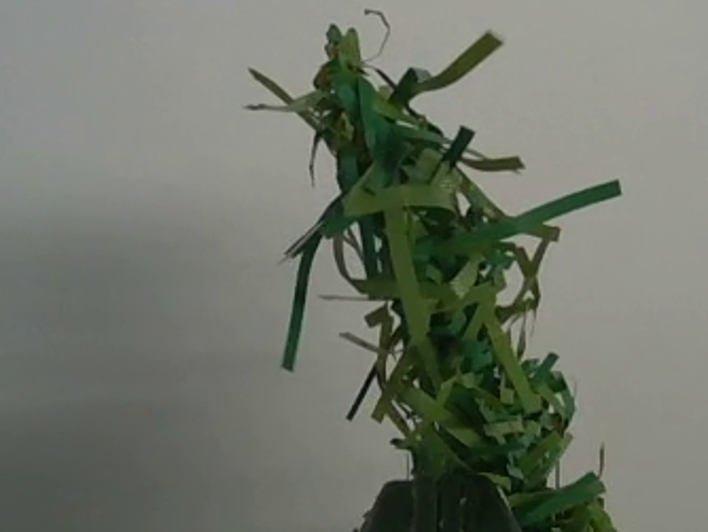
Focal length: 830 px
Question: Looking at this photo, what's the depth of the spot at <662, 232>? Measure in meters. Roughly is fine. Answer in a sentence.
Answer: From the lens, the spot at <662, 232> is about 0.25m away.

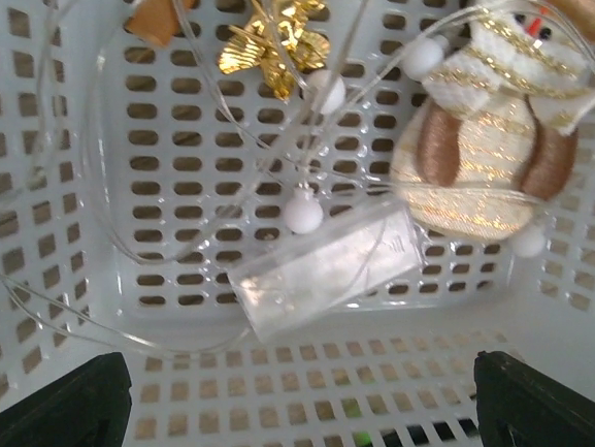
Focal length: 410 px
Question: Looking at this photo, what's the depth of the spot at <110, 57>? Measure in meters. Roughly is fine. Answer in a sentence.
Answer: From the lens, the spot at <110, 57> is about 0.14m away.

